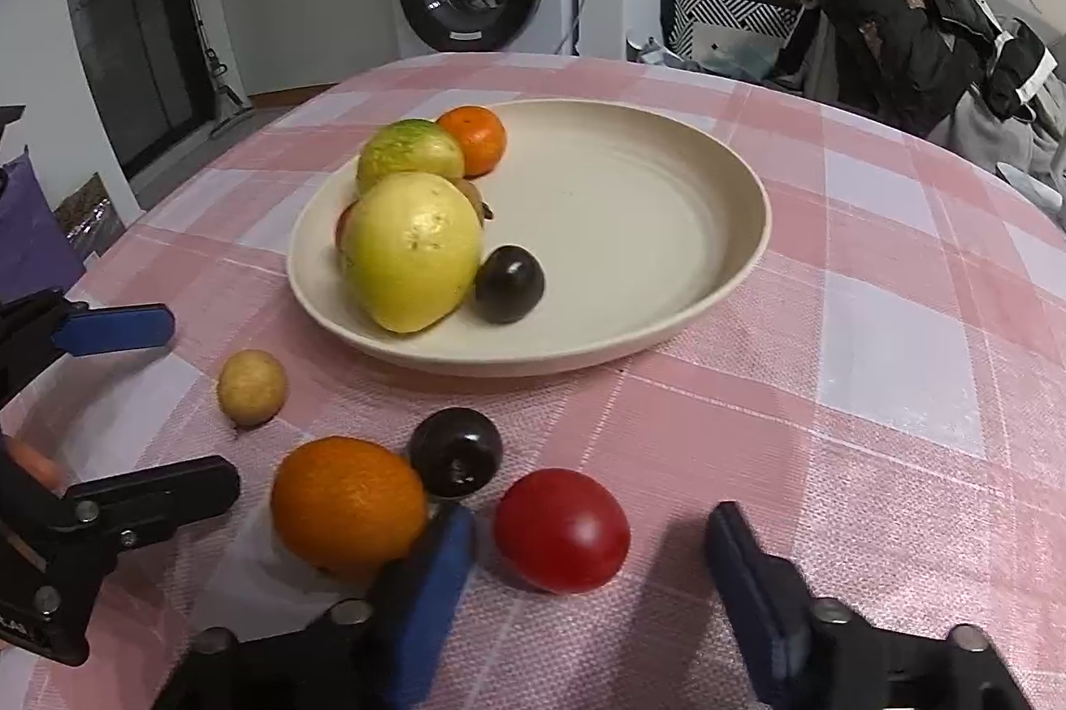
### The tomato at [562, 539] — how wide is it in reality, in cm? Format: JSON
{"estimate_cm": 3.2}

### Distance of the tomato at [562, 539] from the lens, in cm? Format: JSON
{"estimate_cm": 10.6}

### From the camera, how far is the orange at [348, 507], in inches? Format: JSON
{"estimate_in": 3.8}

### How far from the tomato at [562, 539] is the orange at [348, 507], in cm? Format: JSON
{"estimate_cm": 4.7}

